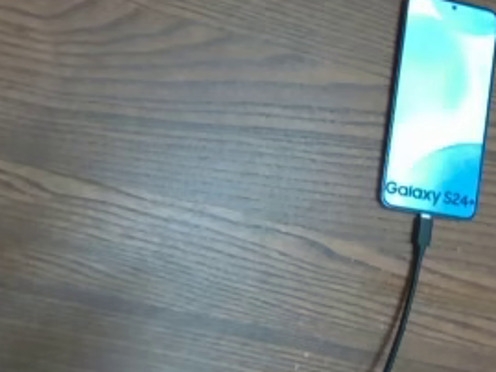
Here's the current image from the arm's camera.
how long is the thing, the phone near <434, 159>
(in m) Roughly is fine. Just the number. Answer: 0.16
